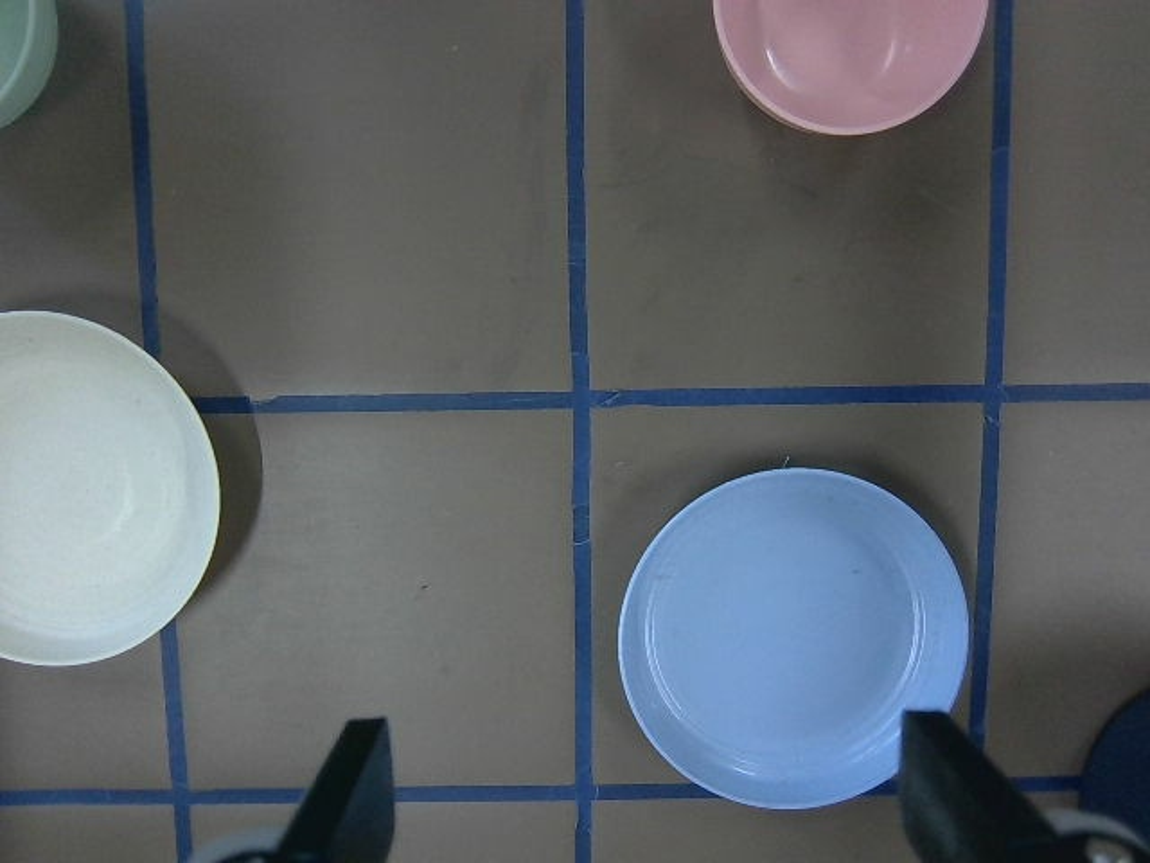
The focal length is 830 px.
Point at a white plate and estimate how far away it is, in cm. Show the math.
Position in the image: (90, 488)
Edge pixels: (110, 329), (110, 657)
Size in the image = 657 - 329 = 328 px
Real size ~ 18.7 cm
Depth = focal length * real size / size in the image = 830 * 18.7 / 328 = 47.3 cm
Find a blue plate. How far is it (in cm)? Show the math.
Position in the image: (791, 639)
Edge pixels: (675, 770), (906, 504)
Size in the image = sqrt((906 - 675)**2 + (770 - 504)**2) = 352 px
Real size ~ 20.3 cm
Depth = focal length * real size / size in the image = 830 * 20.3 / 352 = 47.9 cm
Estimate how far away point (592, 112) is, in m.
0.46
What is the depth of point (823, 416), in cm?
48.4
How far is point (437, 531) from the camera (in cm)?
49.0
